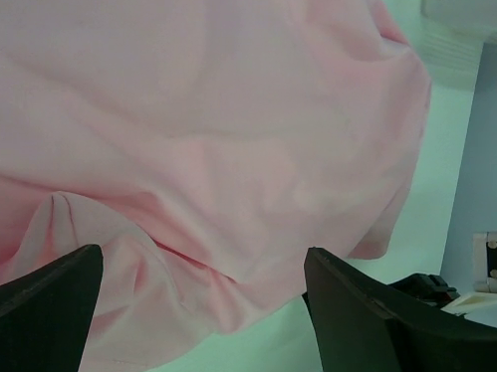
Q: State the lateral offset of the white basket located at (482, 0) with respect to the gripper tips. (in mm) Roughly is fine. Return JSON. Use signs: + is left.
A: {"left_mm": -251}
Q: my fingertips and the pink cloth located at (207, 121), less than 200 millimeters apart? Return JSON.
A: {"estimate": true}
Q: Would a 190 millimeters advance of the TCP along its approach vector fall short of the white basket? Return JSON.
A: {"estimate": true}
